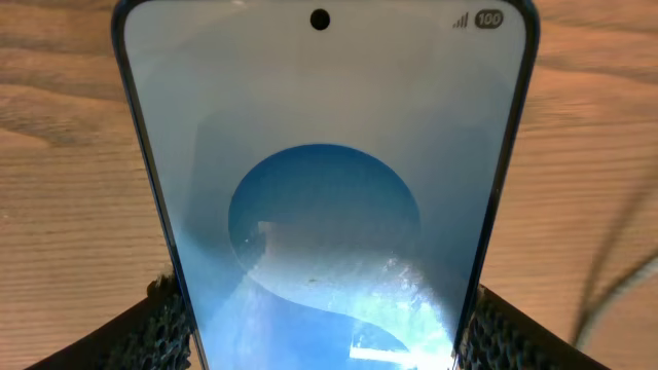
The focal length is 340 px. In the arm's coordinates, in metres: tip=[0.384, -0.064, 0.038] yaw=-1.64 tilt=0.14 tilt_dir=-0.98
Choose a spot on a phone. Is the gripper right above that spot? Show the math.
Phone: at (325, 108)
Spot straight below the gripper: (328, 303)
Error right in the image ~ -0.002 m
Error up in the image ~ 0.056 m
Image right, in the arm's axes = (cos(yaw), sin(yaw)) = (cos(-1.64), sin(-1.64)) = (-0.069, -0.998)
Image up, in the arm's axes = (-sin(yaw), cos(yaw)) = (0.998, -0.069)
Move = error right * image right + error up * image up = -0.002 * (-0.069, -0.998) + 0.056 * (0.998, -0.069) = (0.056, -0.002) m
New position = tip + move = (0.384, -0.064) + (0.056, -0.002) = (0.440, -0.066) m
Distance to move = sqrt(0.056**2 + (-0.002)**2) = 0.056 m
Lined up (within 0.02 m)? 0.056 >= 0.02, so no
